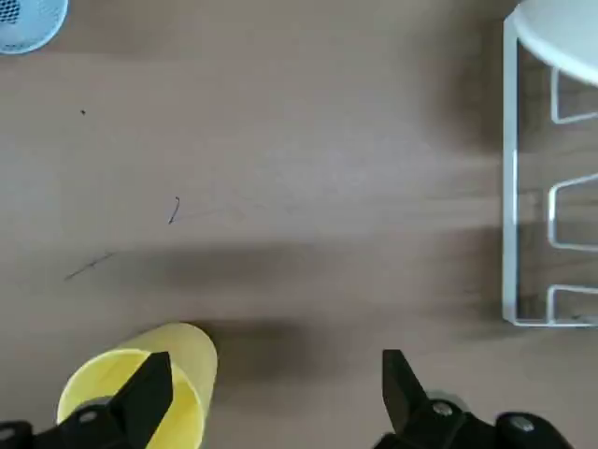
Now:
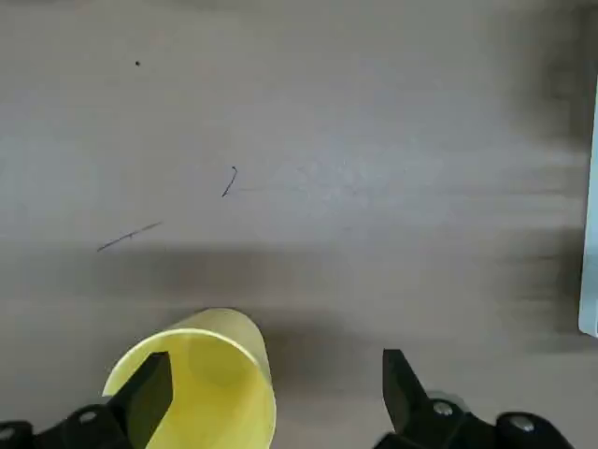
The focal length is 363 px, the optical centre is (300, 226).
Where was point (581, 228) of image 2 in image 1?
[499, 224]
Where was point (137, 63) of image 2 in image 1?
[83, 111]
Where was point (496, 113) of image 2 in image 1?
[412, 126]
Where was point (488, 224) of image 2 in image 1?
[412, 229]
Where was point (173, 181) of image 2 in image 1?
[124, 214]
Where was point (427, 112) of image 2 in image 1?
[348, 131]
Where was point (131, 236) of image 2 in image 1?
[92, 265]
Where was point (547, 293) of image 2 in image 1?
[471, 287]
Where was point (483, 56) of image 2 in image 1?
[396, 74]
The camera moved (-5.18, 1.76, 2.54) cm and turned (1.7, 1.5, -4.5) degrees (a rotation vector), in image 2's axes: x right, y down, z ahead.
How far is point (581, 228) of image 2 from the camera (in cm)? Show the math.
In image 1: (499, 224)
Lens distortion: small
With the camera's turn undone = (499, 224) rotated by (-1.7, -1.5, 4.5) degrees = (486, 250)
Parallax in x = 486 − 581 = -95 px
Pixels from centre = 486 − 300 = 186 px
Depth = (focal length × move right − pixels from centre × move ahead) / parallax = (363 × (-5.18) − 186 × 2.54) / (-95) = (-1880.34 − 472.44) / (-95) = -2352.78 / (-95) = 24.8 cm
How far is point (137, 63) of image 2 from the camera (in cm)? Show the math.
In image 1: (83, 111)
Lens distortion: small
With the camera's turn undone = (83, 111) rotated by (-1.7, -1.5, 4.5) degrees = (81, 104)
Parallax in x = 81 − 137 = -56 px
Pixels from centre = 81 − 300 = -219 px
Depth = (focal length × move right − pixels from centre × move ahead) / parallax = (363 × (-5.18) − (-219) × 2.54) / (-56) = (-1880.34 − (-556.26)) / (-56) = -1324.08 / (-56) = 23.6 cm
